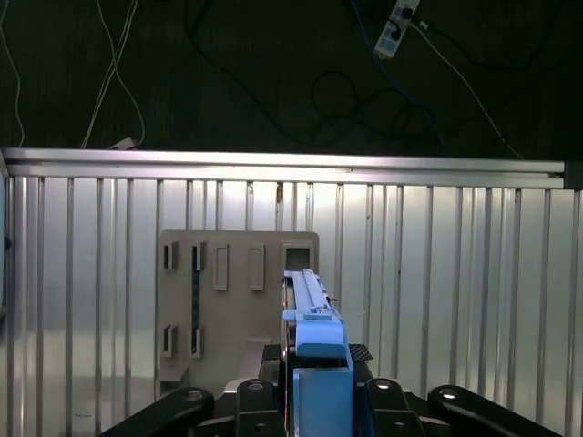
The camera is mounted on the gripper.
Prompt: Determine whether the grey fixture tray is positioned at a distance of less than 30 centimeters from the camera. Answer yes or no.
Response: No

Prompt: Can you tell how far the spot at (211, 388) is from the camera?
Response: 47.3 centimeters

